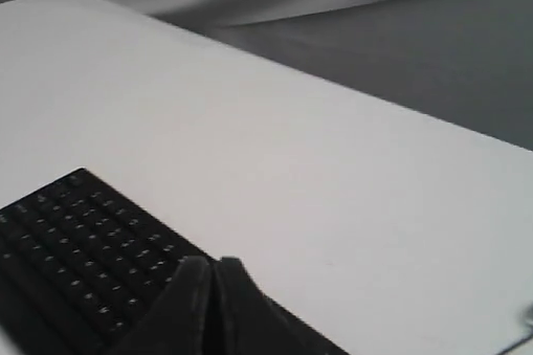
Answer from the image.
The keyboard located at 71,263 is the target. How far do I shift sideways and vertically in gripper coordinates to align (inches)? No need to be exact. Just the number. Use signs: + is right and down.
-4, 5

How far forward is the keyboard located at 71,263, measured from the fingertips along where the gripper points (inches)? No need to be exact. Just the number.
11

